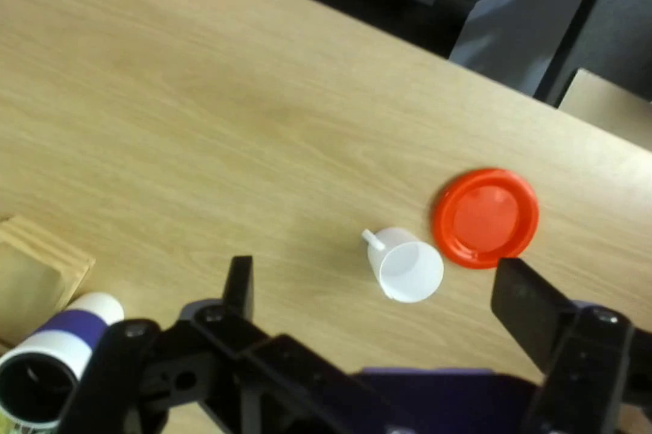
Give me the depth of the plate at <485, 218>.
56.9cm
Give me the depth of the mug at <409, 271>.
50.6cm
Would a 4cm slot accommodate the mug at <409, 271> widthwise? Write 1 for yes and 0 for no.
0
How far is the plate at <485, 218> from the mug at <409, 271>?
14.4cm
